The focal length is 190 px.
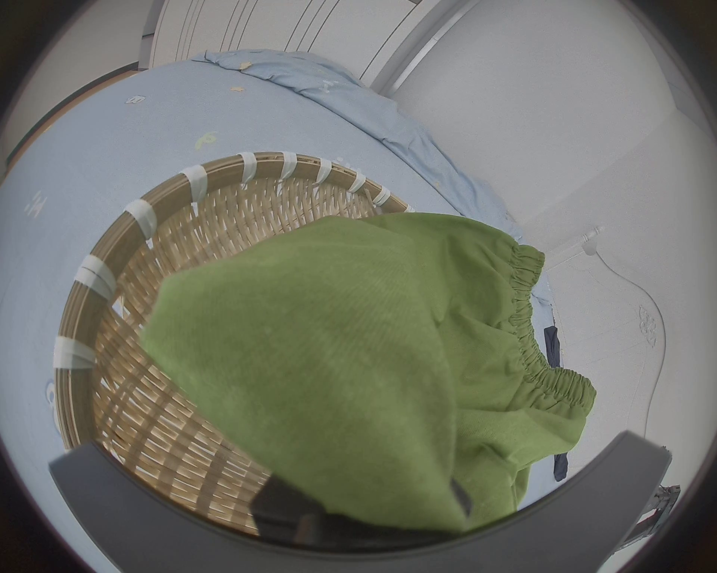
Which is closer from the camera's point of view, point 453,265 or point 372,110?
point 453,265

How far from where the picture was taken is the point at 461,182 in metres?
0.461

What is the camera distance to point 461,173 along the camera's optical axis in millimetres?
458

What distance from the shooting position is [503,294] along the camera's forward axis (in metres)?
0.146

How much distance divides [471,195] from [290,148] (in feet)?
1.612

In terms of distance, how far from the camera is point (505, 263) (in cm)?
15.1

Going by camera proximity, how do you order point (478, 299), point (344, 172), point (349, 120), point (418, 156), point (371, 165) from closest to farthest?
1. point (344, 172)
2. point (478, 299)
3. point (371, 165)
4. point (349, 120)
5. point (418, 156)

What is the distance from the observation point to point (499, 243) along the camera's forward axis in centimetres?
15.6

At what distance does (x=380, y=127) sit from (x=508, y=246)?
1.375 feet

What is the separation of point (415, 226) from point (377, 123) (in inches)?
15.77

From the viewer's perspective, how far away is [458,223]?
0.167 meters

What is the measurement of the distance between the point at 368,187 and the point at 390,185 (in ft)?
0.674

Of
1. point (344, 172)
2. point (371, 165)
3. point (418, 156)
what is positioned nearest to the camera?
point (344, 172)

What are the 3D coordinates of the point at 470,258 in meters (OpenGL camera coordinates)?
(0.099, 0.025, -0.157)

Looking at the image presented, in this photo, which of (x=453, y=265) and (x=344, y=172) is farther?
(x=453, y=265)

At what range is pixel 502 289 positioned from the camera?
0.146 m

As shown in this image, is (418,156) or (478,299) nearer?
(478,299)

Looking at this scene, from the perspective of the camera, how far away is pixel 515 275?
14.9 centimetres

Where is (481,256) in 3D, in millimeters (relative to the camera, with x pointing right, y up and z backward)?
(111, 28, -156)

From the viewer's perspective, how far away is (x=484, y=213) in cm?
49.3

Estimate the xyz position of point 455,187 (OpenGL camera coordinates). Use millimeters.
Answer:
(263, 271, -460)

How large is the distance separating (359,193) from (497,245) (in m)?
0.135

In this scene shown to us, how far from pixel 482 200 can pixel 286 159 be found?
595 millimetres
